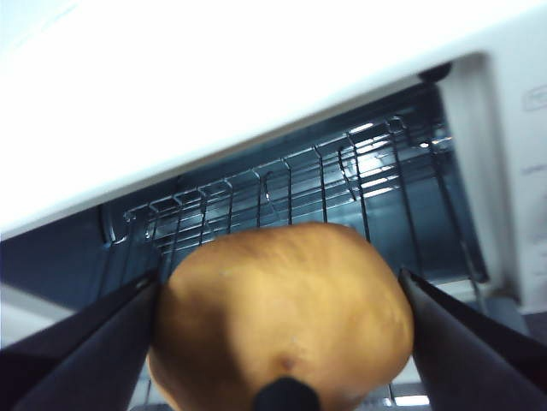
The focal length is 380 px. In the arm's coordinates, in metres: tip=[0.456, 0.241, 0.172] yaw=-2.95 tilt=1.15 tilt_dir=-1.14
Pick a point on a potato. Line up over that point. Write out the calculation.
Potato: pixel (282, 317)
Where the gripper would land: (280, 278)
Error right in the image ≈ 0.013 m
Error up in the image ≈ -0.026 m
Image right, in the arm's axes = (cos(yaw), sin(yaw)) = (cos(-2.95), sin(-2.95)) = (-0.982, -0.190)
Image up, in the arm's axes = (-sin(yaw), cos(yaw)) = (0.190, -0.982)
Move = error right × image right + error up × image up = 0.013 × (-0.982, -0.190) + (-0.026) × (0.190, -0.982) = (-0.018, 0.023) m
Goal = tip + move = (0.456, 0.241) + (-0.018, 0.023) = (0.438, 0.264) m
Length of the move = √((-0.018)² + 0.023²) = 0.029 m
Lined up to begin with (within 0.02 m)? 0.029 ≥ 0.02, so no
